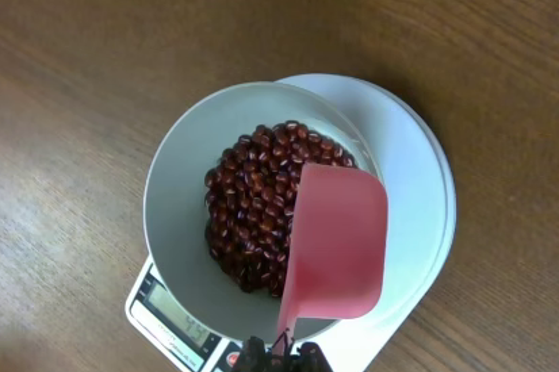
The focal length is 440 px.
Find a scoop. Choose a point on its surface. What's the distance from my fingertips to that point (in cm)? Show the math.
Where the fingertips would meet: at (289, 363), depth ≈ 9.5 cm
Scoop: at (334, 276), depth ≈ 11.5 cm
Ahead = object depth - fingertip depth = 11.5 - 9.5 = 2.0 cm
Right of the fingertips ≈ 1.2 cm
Down from the fingertips ≈ -1.6 cm
Total distance = sqrt(ahead^2 + right^2 + down^2) = sqrt(2.0^2 + 1.2^2 + (-1.6)^2) = 2.8 cm
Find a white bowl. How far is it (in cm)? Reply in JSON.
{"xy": [237, 313], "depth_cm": 22.4}
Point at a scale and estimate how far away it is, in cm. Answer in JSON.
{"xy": [202, 352], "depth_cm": 28.9}
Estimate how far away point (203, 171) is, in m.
0.244
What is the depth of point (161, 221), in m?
0.226
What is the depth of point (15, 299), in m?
0.367
